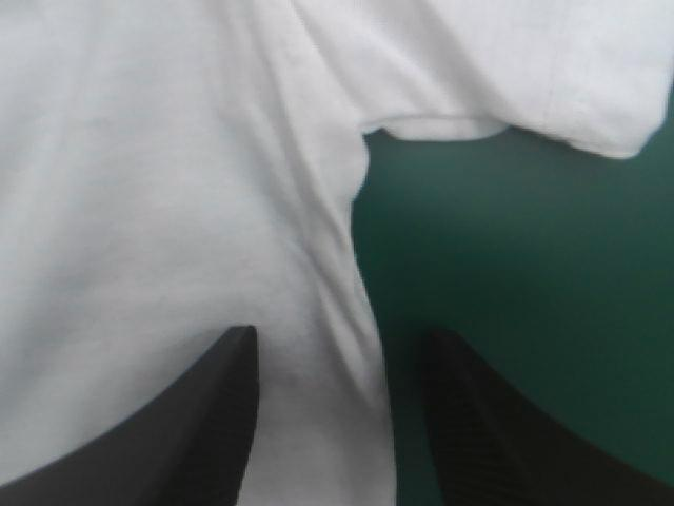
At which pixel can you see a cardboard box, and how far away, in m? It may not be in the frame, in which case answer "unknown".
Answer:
unknown
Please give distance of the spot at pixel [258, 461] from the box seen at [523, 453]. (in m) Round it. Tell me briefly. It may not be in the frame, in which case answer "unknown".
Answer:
unknown
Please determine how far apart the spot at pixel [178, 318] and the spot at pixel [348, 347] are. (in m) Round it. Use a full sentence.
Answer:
The Euclidean distance from the spot at pixel [178, 318] to the spot at pixel [348, 347] measures 0.04 m.
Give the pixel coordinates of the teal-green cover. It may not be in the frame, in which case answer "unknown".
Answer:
[528, 231]
